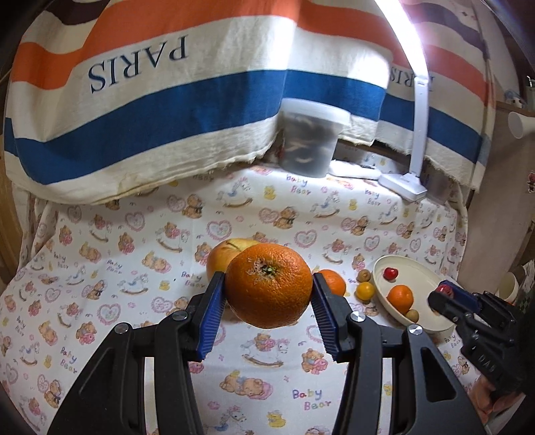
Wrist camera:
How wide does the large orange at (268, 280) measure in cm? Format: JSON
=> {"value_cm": 4.5}
